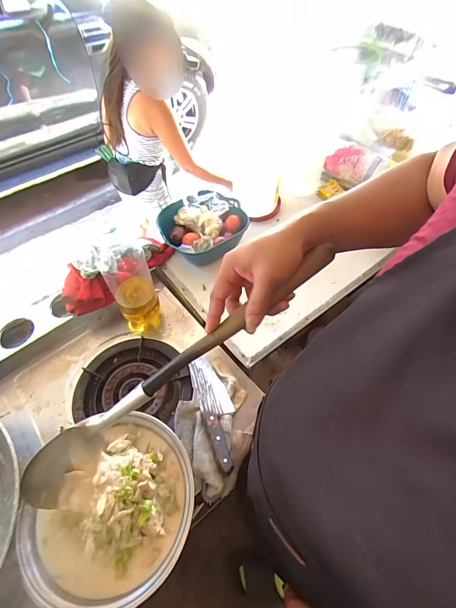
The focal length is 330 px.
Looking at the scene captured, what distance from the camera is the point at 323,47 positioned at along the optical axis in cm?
82.1

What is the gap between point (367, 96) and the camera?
43.44 inches

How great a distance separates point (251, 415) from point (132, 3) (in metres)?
2.422

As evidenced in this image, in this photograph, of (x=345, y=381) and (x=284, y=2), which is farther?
(x=284, y=2)

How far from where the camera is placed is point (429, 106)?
1.163m

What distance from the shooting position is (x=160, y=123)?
130.0 cm

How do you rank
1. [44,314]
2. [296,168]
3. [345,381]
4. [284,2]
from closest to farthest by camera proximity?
1. [345,381]
2. [284,2]
3. [44,314]
4. [296,168]

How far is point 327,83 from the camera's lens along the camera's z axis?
0.991 m

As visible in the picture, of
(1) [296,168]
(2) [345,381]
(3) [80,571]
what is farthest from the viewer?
(1) [296,168]

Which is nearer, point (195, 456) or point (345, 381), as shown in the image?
point (345, 381)

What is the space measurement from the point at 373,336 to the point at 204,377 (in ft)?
1.654

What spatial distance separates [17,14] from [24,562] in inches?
102.14

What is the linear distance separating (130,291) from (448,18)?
117.2 centimetres

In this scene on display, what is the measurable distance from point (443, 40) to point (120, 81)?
1.085 metres

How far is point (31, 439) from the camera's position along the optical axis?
680 millimetres

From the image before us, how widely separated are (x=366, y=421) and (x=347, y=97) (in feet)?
3.893

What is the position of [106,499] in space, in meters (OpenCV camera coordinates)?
(-0.185, 0.298, 0.500)

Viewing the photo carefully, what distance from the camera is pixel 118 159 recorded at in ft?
4.982

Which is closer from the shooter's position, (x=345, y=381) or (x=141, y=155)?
(x=345, y=381)

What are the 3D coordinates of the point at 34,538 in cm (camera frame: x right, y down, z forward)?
(-30.4, 36.8, 51.4)

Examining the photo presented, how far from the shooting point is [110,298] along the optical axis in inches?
30.58

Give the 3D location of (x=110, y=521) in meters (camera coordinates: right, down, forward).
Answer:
(-0.174, 0.322, 0.486)

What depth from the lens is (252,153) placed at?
1384 mm
